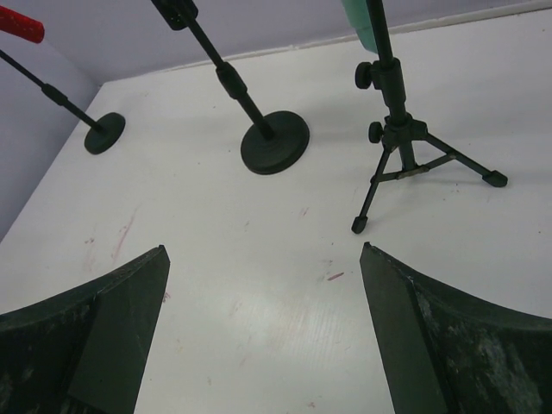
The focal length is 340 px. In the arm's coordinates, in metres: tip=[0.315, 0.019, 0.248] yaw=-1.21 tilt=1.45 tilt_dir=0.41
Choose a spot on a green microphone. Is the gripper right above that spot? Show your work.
Green microphone: at (357, 13)
Spot straight below the gripper: (370, 346)
Error right in the picture ≈ 0.063 m (as if seen from straight overhead; perspective puts the point's pixel left of the landing spot)
Error up in the picture ≈ 0.224 m
Picture right, in the arm's axes = (cos(yaw), sin(yaw)) = (cos(-1.21), sin(-1.21)) = (0.353, -0.936)
Picture up, in the arm's axes = (-sin(yaw), cos(yaw)) = (0.936, 0.353)
Move = error right × picture right + error up × picture up = 0.063 × (0.353, -0.936) + 0.224 × (0.936, 0.353) = (0.232, 0.020) m
New position = tip + move = (0.315, 0.019) + (0.232, 0.020) = (0.547, 0.039) m
Distance to move = √(0.232² + 0.020²) = 0.233 m
Lined up (within 0.02 m)? 0.233 ≥ 0.02, so no
